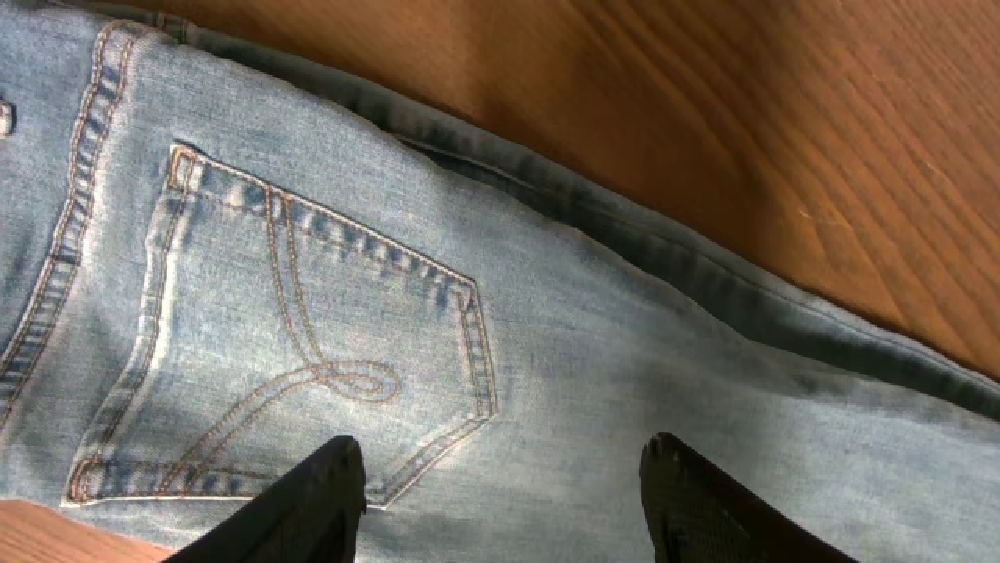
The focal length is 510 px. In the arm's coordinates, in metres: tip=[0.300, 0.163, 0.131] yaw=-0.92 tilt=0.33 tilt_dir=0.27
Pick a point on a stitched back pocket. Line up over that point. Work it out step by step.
Stitched back pocket: at (310, 341)
Where the gripper would land: (465, 322)
Error right in the image ≈ -0.061 m
Error up in the image ≈ -0.006 m
Image right, in the arm's axes = (cos(yaw), sin(yaw)) = (cos(-0.92), sin(-0.92)) = (0.606, -0.796)
Image up, in the arm's axes = (-sin(yaw), cos(yaw)) = (0.796, 0.606)
Move = error right × image right + error up × image up = -0.061 × (0.606, -0.796) + (-0.006) × (0.796, 0.606) = (-0.042, 0.045) m
New position = tip + move = (0.300, 0.163) + (-0.042, 0.045) = (0.258, 0.208) m
Length of the move = √((-0.042)² + 0.045²) = 0.062 m
Lined up to begin with (within 0.02 m)? 0.062 ≥ 0.02, so no
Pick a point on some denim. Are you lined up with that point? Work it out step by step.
Denim: at (307, 268)
Where the gripper would land: (465, 322)
Error right in the image ≈ -0.059 m
Error up in the image ≈ 0.023 m
Image right, in the arm's axes = (cos(yaw), sin(yaw)) = (cos(-0.92), sin(-0.92)) = (0.606, -0.796)
Image up, in the arm's axes = (-sin(yaw), cos(yaw)) = (0.796, 0.606)
Move = error right × image right + error up × image up = -0.059 × (0.606, -0.796) + 0.023 × (0.796, 0.606) = (-0.017, 0.061) m
New position = tip + move = (0.300, 0.163) + (-0.017, 0.061) = (0.283, 0.224) m
Length of the move = √((-0.017)² + 0.061²) = 0.063 m
Lined up (within 0.02 m)? 0.063 ≥ 0.02, so no
